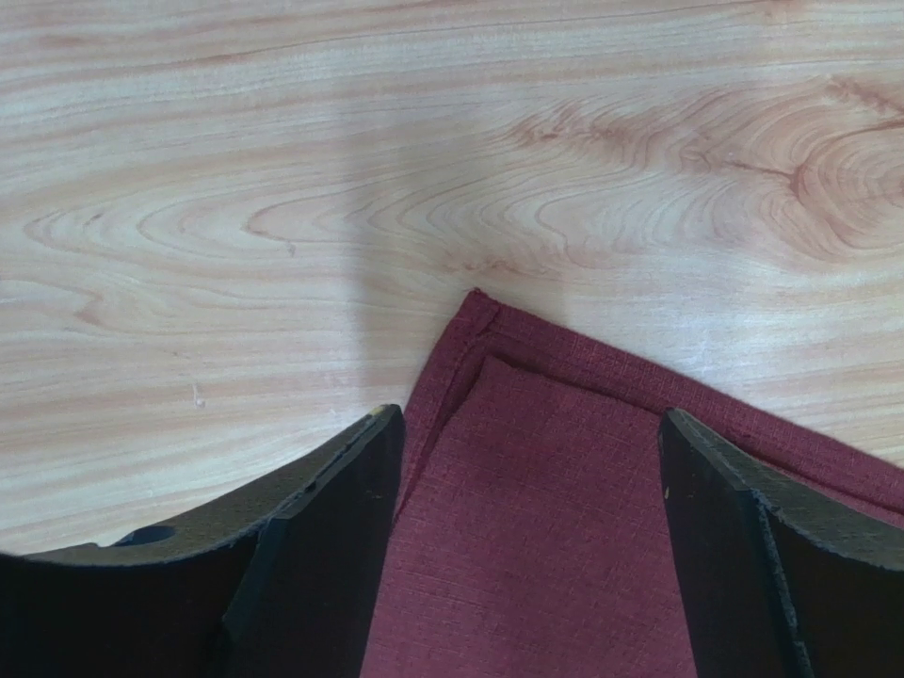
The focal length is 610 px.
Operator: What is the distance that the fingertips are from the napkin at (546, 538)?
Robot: The gap is 79 millimeters.
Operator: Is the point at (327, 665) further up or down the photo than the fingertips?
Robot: The point at (327, 665) is further down in the photo.
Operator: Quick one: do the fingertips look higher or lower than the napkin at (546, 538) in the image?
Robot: In the image, the fingertips appear higher than the napkin at (546, 538).
